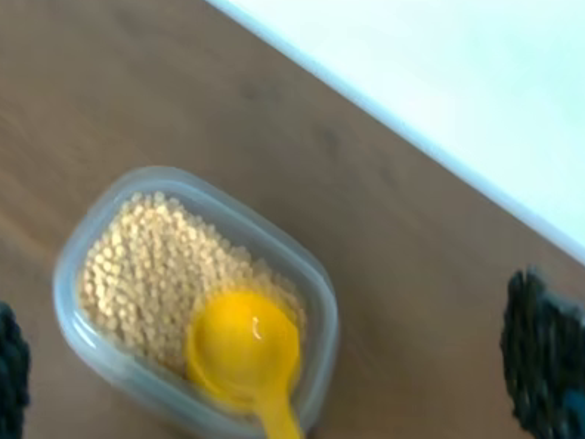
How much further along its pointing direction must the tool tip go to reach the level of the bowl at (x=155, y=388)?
3.8 in
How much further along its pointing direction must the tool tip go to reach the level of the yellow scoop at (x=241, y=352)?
5.3 in
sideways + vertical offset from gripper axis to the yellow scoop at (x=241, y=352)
Left 0.2 in, down 5.4 in
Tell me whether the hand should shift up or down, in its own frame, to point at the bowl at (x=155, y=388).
Down
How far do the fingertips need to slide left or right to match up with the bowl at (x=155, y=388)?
Left 1.8 in
